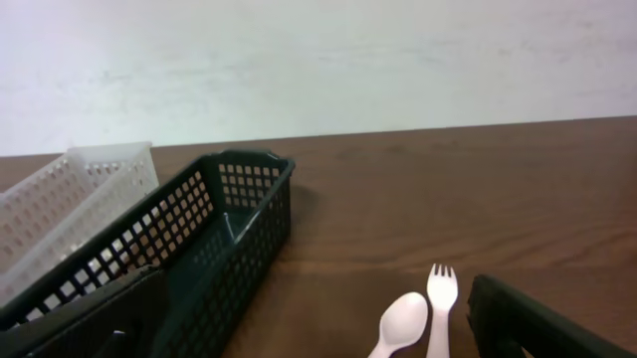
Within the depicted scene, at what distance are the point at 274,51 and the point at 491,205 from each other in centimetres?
40.8

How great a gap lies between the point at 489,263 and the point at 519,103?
0.384m

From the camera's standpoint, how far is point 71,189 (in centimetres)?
40.4

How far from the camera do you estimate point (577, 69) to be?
0.537m

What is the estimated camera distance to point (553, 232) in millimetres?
345

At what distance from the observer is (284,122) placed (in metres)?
0.611

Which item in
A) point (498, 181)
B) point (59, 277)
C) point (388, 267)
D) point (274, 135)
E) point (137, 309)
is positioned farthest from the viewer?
point (274, 135)

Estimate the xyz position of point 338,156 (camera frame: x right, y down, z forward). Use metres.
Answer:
(0.039, -0.035, 0.542)

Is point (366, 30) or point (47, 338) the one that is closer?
point (47, 338)

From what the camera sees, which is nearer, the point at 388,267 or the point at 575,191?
the point at 388,267

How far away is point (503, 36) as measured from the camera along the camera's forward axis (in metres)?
0.517

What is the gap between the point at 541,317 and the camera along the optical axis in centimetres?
6.8

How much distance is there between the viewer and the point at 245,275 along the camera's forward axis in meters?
0.276

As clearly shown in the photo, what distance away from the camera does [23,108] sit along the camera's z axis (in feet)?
2.075

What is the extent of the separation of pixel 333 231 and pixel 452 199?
0.160m

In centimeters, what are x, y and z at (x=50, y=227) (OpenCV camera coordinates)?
(-30.7, 5.8, 37.1)

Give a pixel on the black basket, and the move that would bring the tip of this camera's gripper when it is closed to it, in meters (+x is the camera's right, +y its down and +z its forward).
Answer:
(189, 248), offset (-0.145, 0.047, 0.277)

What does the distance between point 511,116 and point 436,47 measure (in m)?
0.196
